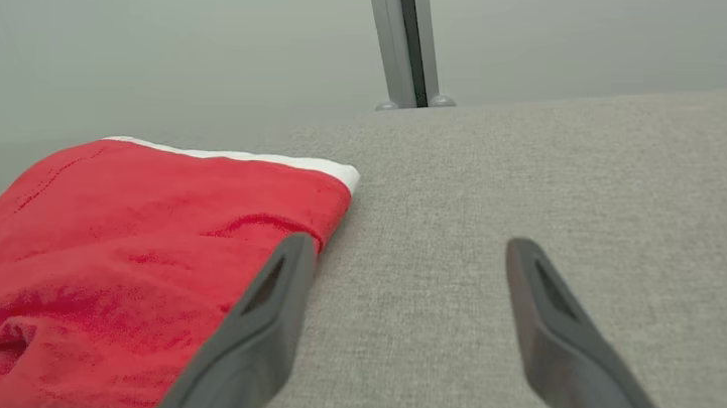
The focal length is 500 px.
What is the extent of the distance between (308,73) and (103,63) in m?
0.299

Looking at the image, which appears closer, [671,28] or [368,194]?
[368,194]

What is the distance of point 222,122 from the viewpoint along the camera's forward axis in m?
0.763

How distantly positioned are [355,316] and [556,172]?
137mm

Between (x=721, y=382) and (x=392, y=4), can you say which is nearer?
(x=721, y=382)

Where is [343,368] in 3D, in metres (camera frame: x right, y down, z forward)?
(-0.007, 0.059, 0.179)

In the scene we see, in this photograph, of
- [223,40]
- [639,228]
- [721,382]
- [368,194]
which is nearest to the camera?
[721,382]

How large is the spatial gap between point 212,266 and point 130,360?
41 mm

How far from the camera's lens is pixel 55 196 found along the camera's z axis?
0.781 ft

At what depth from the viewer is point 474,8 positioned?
0.602m

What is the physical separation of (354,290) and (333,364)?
3.7cm

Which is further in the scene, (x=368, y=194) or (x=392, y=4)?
(x=392, y=4)

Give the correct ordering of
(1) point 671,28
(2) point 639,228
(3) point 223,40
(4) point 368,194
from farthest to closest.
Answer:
(3) point 223,40
(1) point 671,28
(4) point 368,194
(2) point 639,228

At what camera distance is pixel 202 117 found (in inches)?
30.14

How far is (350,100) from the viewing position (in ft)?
2.306

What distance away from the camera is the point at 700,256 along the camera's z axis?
0.617 feet

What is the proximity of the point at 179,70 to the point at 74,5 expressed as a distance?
15.2 cm

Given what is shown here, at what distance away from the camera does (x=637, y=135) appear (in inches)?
11.09

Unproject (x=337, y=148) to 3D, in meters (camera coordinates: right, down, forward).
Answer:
(-0.017, -0.037, 0.336)

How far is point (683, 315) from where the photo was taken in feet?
0.548

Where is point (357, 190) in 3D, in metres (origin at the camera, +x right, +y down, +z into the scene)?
(-0.003, -0.008, 0.280)

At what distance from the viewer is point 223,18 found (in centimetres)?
67.3

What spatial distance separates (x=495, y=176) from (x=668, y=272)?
10.3cm
